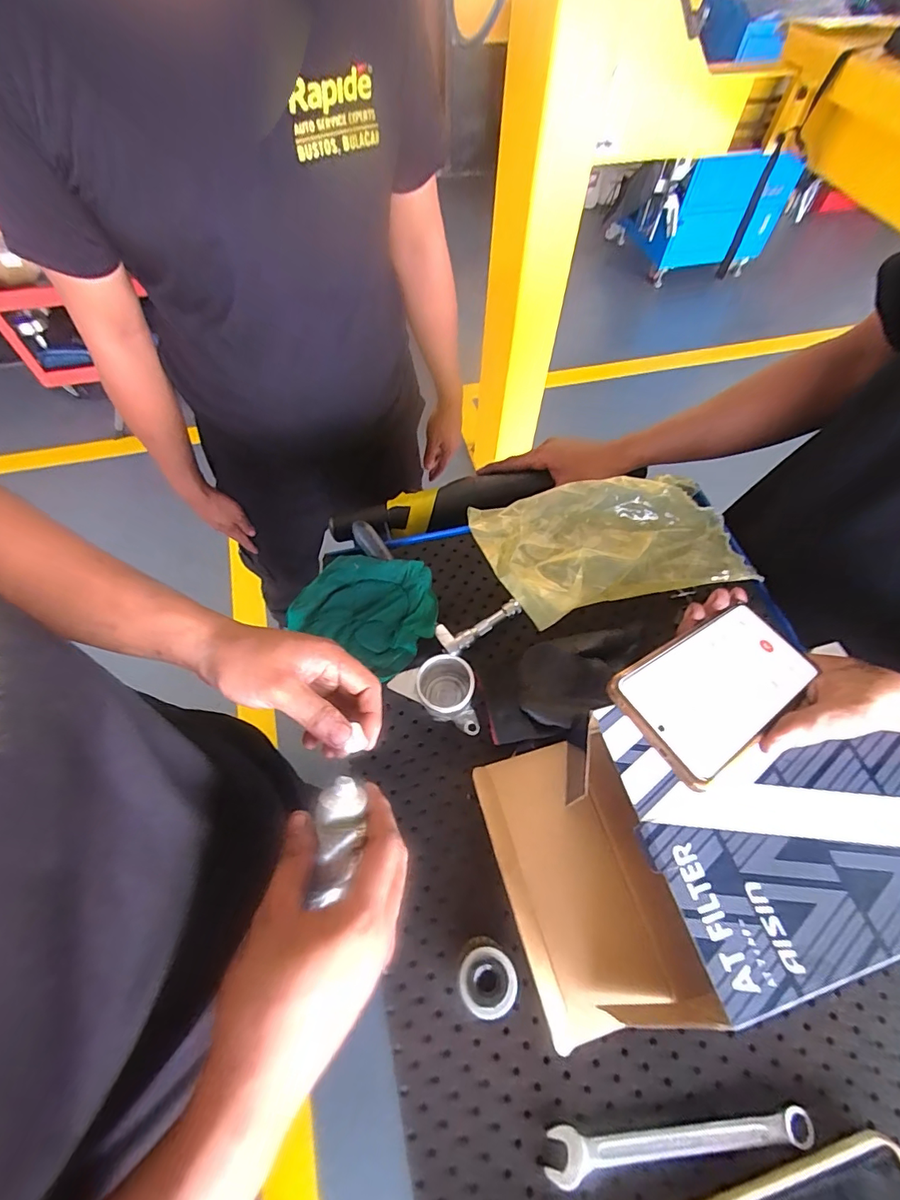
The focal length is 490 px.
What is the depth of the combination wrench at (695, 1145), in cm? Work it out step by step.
Edges: (543, 1167), (814, 1144)
Real size across the line of sight ~ 17.6 cm
Size in pixels = sqrt((814 - 543)**2 + (1167 - 1144)**2) = 272 px
Depth = focal length * real size / size in pixels = 490 * 17.6 / 272 = 31.7 cm
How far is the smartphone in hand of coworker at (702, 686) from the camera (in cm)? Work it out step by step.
Edges: (649, 744), (773, 628)
Real size across the line of sight ~ 11.3 cm
Size in pixels = sqrt((773 - 649)**2 + (744 - 628)**2) = 170 px
Depth = focal length * real size / size in pixels = 490 * 11.3 / 170 = 32.6 cm
